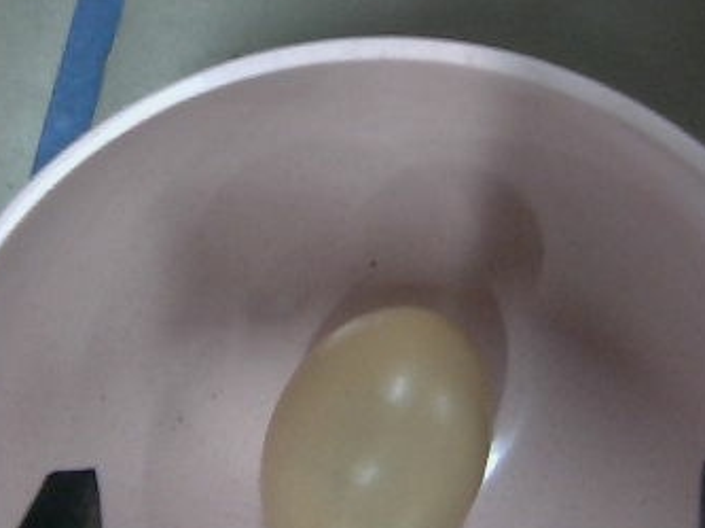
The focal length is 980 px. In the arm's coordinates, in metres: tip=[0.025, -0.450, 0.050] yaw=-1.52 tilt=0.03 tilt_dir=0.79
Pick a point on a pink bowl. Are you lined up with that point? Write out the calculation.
Pink bowl: pixel (125, 327)
Spot straight below the gripper: (387, 440)
Gap right in the picture ≈ -0.052 m
Gap up in the picture ≈ 0.017 m
Picture right, in the arm's axes = (cos(yaw), sin(yaw)) = (cos(-1.52), sin(-1.52)) = (0.051, -0.999)
Picture up, in the arm's axes = (-sin(yaw), cos(yaw)) = (0.999, 0.051)
Move = gap right × picture right + gap up × picture up = -0.052 × (0.051, -0.999) + 0.017 × (0.999, 0.051) = (0.014, 0.053) m
Goal = tip + move = (0.025, -0.450) + (0.014, 0.053) = (0.039, -0.397) m
Length of the move = √(0.014² + 0.053²) = 0.055 m
Lined up (within 0.02 m)? 0.055 ≥ 0.02, so no
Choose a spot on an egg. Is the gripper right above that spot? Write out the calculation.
Egg: pixel (380, 427)
Spot straight below the gripper: (387, 440)
Gap right in the picture ≈ -0.002 m
Gap up in the picture ≈ 0.002 m
Picture right, in the arm's axes = (cos(yaw), sin(yaw)) = (cos(-1.52), sin(-1.52)) = (0.051, -0.999)
Picture up, in the arm's axes = (-sin(yaw), cos(yaw)) = (0.999, 0.051)
Move = gap right × picture right + gap up × picture up = -0.002 × (0.051, -0.999) + 0.002 × (0.999, 0.051) = (0.002, 0.002) m
Goal = tip + move = (0.025, -0.450) + (0.002, 0.002) = (0.027, -0.448) m
Length of the move = √(0.002² + 0.002²) = 0.003 m
Lined up (within 0.02 m)? 0.003 < 0.02, so yes
